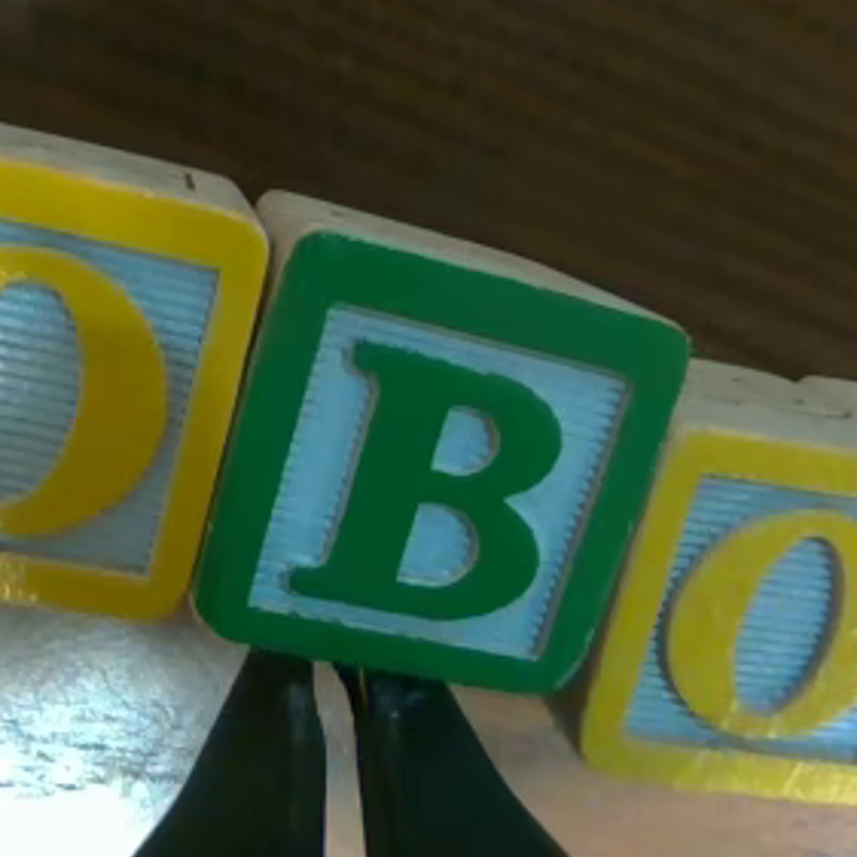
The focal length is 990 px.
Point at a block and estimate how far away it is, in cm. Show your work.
Pixel: (458, 379)
Edges: (242, 413), (641, 501)
Apparent size = sqrt((641 - 242)^2 + (501 - 413)^2) = 409 px
Real size ≈ 3.0 cm
Distance = focal length * real size / apparent size = 990 * 3.0 / 409 = 7.3 cm
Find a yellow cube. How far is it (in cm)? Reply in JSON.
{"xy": [25, 269], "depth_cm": 6.3}
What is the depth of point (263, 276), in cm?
6.5
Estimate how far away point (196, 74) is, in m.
0.091
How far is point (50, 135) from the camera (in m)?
0.090
